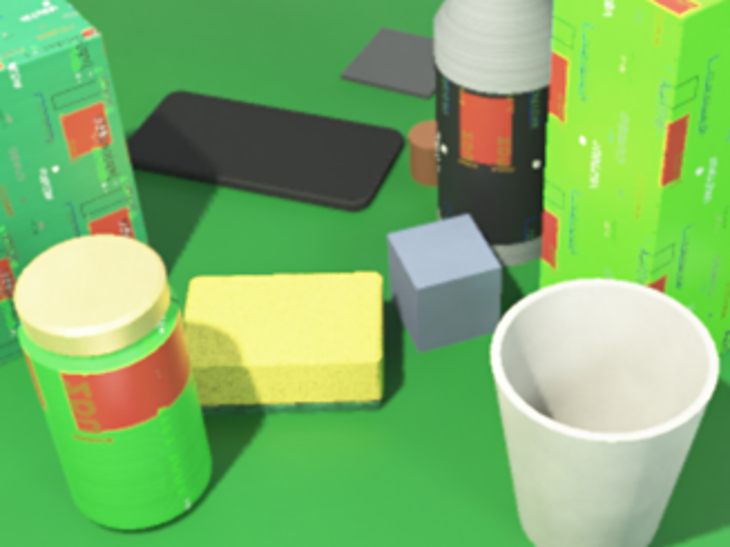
Distance from the spot at pixel (173, 353) to the spot at pixel (298, 170), in m? Answer in JSON.
=> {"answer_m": 0.250}
Could you estimate how far the jar near (114, 380) is from the camera, in m? Answer in JSON.
=> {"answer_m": 0.512}
How far is the cube near (445, 282) from where the picture was taken, in m? Answer in JSON.
=> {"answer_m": 0.626}
Between the spot at pixel (626, 418) and the jar near (114, 380), what's the distance, in m? Answer in JSON.
=> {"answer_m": 0.223}
Tell me the distance between the camera and the spot at pixel (298, 170). (Unit: m) Answer in JSON.
=> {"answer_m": 0.757}
Which is at a greater distance from the camera, the spot at pixel (204, 353) or the spot at pixel (173, 353)? Answer in JSON.
=> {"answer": "spot at pixel (204, 353)"}
What's the camera's distance to the spot at pixel (570, 132), in m? Answer in JSON.
=> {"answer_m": 0.557}
